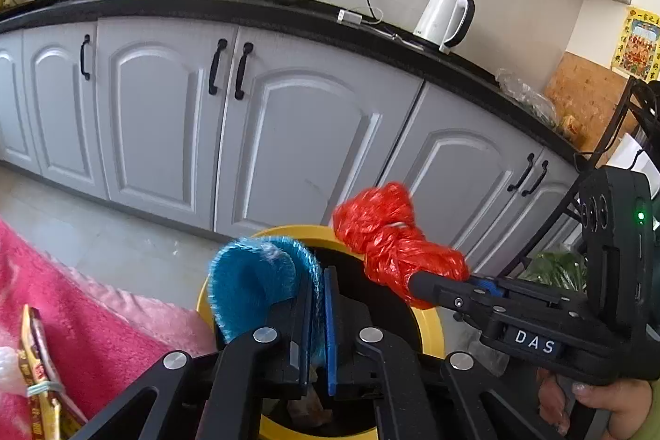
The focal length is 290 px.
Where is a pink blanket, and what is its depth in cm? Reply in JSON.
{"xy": [104, 335], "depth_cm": 15.0}
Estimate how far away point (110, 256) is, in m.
0.761
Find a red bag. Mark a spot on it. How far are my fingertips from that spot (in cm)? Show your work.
Where the fingertips would meet: pixel (315, 286), depth ≈ 13.1 cm
Red bag: pixel (375, 223), depth ≈ 21.2 cm
Forward = object depth − fingertip depth = 21.2 − 13.1 = 8.1 cm
Right of the fingertips ≈ 4.4 cm
Down from the fingertips ≈ -2.6 cm
Straight-line distance = √(forward² + right² + down²) = √(8.1² + 4.4² + (-2.6)²) = 9.6 cm
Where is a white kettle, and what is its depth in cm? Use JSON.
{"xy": [445, 22], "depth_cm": 70.1}
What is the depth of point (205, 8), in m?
0.430
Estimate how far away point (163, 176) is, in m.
0.719
